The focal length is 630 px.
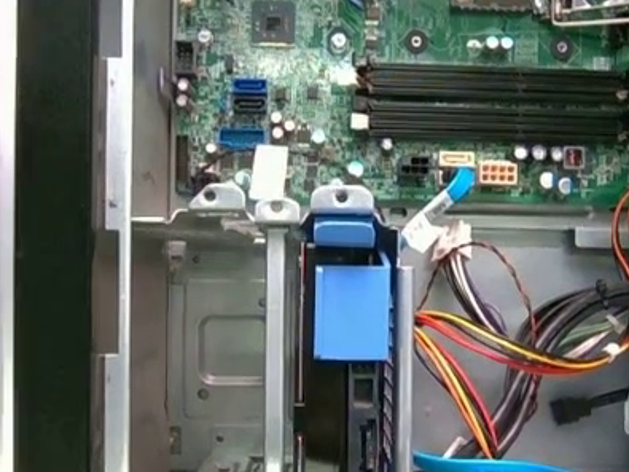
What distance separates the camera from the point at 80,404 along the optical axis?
0.16 metres

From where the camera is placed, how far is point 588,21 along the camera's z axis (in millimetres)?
314

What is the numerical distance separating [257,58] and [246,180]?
62mm

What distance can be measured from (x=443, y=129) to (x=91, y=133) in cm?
19.5

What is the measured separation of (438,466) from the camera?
0.717 ft

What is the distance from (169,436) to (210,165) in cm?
13.8

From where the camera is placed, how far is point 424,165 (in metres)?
0.30

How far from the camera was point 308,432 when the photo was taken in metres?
0.18

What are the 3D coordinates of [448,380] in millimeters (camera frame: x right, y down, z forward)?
(55, 60, 255)

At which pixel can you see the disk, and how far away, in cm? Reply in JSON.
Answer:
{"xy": [347, 407], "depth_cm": 17.7}

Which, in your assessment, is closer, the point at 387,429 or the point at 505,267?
the point at 387,429

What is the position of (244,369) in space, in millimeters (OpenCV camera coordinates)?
(-36, 69, 327)

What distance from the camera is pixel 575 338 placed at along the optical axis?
1.007 feet

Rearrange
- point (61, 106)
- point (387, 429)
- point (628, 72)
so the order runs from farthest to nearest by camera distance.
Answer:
point (628, 72) > point (387, 429) > point (61, 106)

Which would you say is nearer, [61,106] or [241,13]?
[61,106]

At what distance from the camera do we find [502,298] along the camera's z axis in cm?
32.5

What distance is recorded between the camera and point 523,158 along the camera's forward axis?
31.2 centimetres

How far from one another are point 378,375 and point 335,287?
2.9 centimetres
